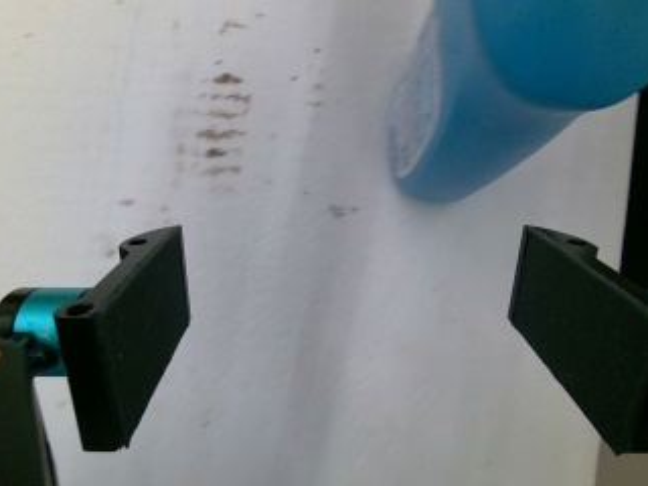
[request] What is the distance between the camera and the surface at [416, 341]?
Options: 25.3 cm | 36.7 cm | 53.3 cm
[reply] 25.3 cm
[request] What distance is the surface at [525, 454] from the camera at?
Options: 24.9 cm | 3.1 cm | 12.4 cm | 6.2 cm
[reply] 24.9 cm
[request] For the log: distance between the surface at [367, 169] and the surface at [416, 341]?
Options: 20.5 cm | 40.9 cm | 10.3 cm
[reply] 10.3 cm
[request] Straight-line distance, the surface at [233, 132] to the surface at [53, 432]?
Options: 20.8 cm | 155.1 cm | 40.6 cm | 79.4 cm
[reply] 20.8 cm
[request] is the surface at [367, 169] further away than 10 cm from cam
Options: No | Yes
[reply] Yes
